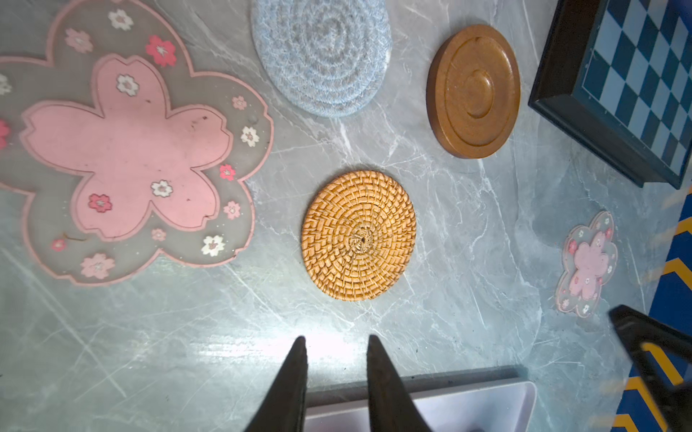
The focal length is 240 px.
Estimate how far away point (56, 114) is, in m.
0.13
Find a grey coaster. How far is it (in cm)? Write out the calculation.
Location: (323, 42)
Edges: (260, 58), (389, 58)
Size in the image = 389 - 260 = 129 px
Real size ≈ 9.8 cm
Depth = focal length * real size / size in the image = 240 * 9.8 / 129 = 18.2 cm
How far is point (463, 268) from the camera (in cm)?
26.4
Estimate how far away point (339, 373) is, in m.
0.23
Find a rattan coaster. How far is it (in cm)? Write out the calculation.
Location: (359, 225)
Edges: (358, 171), (358, 300)
Size in the image = 300 - 171 = 129 px
Real size ≈ 10.5 cm
Depth = focal length * real size / size in the image = 240 * 10.5 / 129 = 19.5 cm
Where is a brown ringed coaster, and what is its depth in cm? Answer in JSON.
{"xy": [474, 92], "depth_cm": 22.7}
